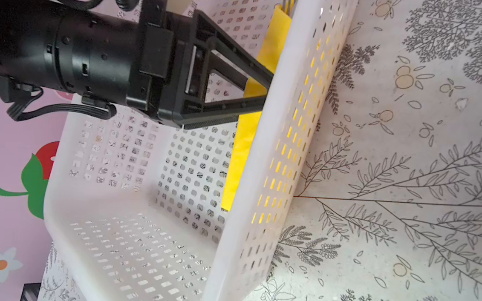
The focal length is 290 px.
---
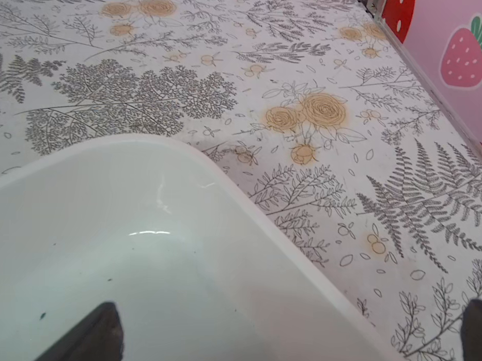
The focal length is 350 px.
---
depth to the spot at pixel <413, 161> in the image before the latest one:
190 millimeters
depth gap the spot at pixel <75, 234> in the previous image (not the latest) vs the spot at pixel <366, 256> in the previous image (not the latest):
64 millimeters
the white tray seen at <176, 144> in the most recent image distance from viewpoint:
174 millimeters
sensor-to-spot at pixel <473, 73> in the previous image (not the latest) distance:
183 millimeters
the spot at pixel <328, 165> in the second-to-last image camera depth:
225 millimeters
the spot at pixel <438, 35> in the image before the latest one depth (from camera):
201 millimeters
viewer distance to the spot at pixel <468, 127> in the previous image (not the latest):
177 millimeters
